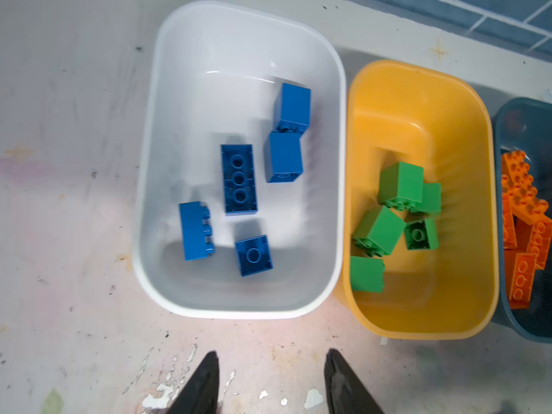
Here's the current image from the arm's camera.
From the camera's angle, does the small blue brick seen at column 253, row 250 head right if it's pushed away from the green brick seen at column 377, row 235? no
To increase the gap between the small blue brick seen at column 253, row 250 and the green brick seen at column 377, row 235 by moving only the small blue brick seen at column 253, row 250, do I sweep it left or right in the image? left
